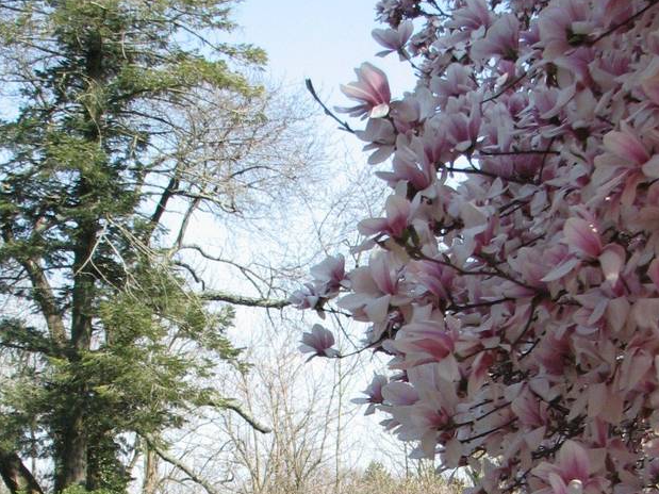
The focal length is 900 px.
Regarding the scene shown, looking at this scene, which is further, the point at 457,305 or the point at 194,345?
the point at 194,345

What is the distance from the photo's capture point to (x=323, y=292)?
4.22 ft

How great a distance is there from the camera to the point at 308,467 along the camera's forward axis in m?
11.4

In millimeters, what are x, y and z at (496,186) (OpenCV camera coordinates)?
(223, -80, 1196)

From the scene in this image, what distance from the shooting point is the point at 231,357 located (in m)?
12.1

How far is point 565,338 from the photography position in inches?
42.1

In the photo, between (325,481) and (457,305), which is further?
(325,481)

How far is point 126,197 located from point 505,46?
1155 centimetres

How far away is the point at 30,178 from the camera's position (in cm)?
1235

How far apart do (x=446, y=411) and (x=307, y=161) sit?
12197 millimetres

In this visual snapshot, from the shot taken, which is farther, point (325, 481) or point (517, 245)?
point (325, 481)

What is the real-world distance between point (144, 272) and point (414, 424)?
1154 cm

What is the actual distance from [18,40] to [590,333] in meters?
12.7

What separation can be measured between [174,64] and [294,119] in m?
1.92

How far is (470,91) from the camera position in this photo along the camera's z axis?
125 cm

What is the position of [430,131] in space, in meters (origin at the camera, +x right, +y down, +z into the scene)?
(0.12, -0.14, 1.11)

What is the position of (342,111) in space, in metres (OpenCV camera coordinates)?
(0.02, -0.18, 1.18)

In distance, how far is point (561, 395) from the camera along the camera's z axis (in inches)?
45.5

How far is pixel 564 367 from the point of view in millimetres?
1102

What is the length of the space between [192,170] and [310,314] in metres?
2.76

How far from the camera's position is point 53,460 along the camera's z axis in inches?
489
